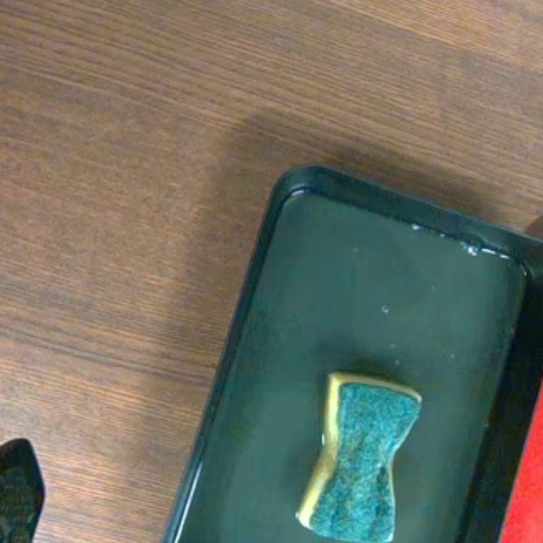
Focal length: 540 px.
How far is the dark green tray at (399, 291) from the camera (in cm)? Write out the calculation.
Actual size ≈ 18.9 cm
Opposite edges: (222, 364), (518, 457)
Size in the image = √((518 − 222)² + (457 − 364)²) = 310 px
Depth = focal length × actual size / size in the image = 540 × 18.9 / 310 = 32.9 cm
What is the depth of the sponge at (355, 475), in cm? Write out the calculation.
Actual size ≈ 9.4 cm
Opposite edges: (341, 540), (376, 379)
Size in the image = √((376 − 341)² + (540 − 379)²) = 165 px
Depth = focal length × actual size / size in the image = 540 × 9.4 / 165 = 30.8 cm
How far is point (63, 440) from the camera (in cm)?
32.4
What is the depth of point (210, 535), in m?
0.33
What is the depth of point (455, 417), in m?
0.35
